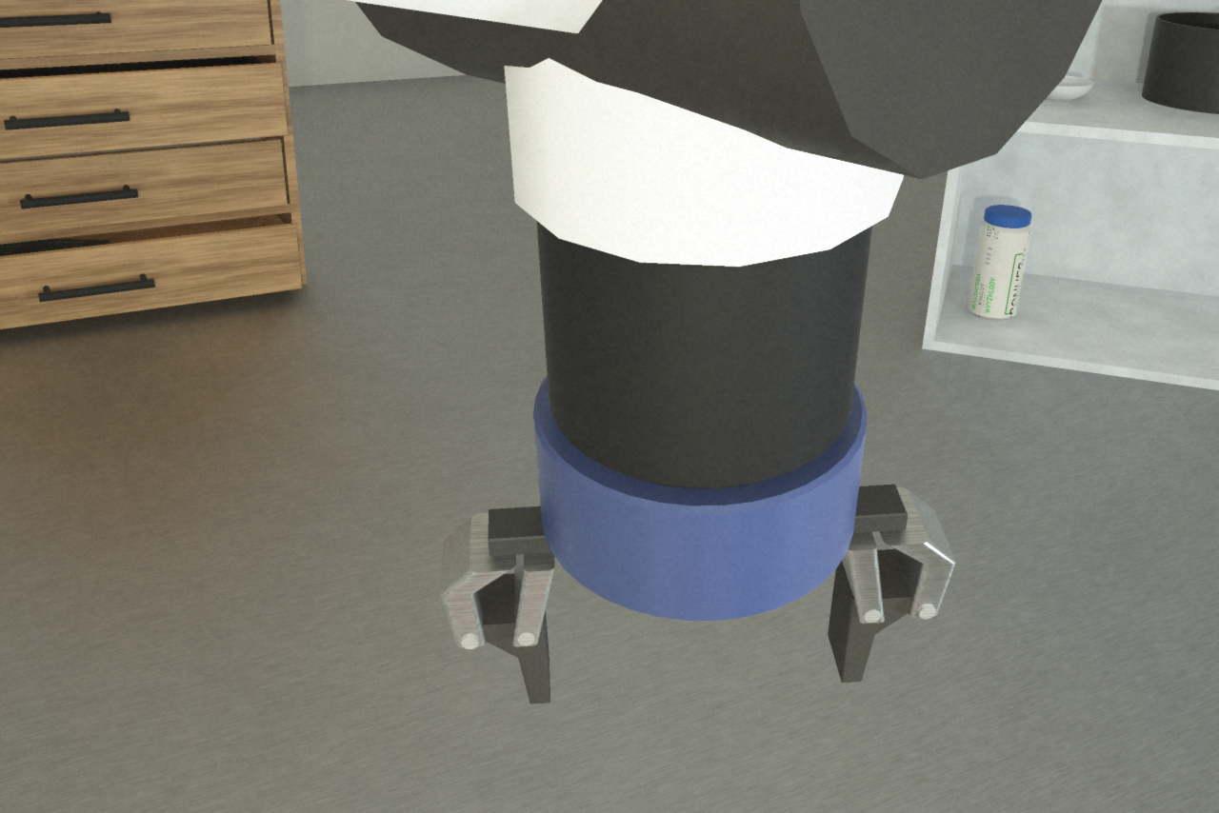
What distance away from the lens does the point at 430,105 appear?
2758 mm

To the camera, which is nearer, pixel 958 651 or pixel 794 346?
pixel 794 346

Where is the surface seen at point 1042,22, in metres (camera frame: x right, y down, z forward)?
(0.075, -0.066, 0.207)

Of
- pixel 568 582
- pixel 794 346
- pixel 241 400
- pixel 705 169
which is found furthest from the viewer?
pixel 241 400

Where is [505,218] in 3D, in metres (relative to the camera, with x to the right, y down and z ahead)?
(-0.172, -0.310, 1.972)

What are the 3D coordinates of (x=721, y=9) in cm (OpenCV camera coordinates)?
(1.6, -5.6, 16.8)

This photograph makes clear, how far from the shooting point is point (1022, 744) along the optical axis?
2.795 feet

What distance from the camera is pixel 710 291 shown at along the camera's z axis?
0.763 feet

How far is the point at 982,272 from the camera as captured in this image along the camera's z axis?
5.071ft

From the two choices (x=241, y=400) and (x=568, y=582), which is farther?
(x=241, y=400)

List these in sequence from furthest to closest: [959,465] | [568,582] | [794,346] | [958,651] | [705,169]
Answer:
[959,465] > [568,582] > [958,651] > [794,346] > [705,169]

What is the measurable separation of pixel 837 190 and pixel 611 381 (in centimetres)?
6.3

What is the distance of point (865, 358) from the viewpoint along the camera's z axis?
1475 millimetres

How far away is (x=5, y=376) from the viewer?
1376mm

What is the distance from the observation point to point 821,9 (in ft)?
0.53

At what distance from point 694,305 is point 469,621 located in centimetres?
12.4

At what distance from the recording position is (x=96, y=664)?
0.91m

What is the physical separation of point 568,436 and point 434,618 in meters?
0.73

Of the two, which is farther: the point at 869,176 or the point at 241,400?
the point at 241,400

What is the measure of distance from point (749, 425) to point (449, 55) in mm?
98

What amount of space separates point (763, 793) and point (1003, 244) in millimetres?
939

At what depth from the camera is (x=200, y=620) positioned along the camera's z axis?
3.164ft

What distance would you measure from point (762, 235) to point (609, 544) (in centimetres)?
8.8
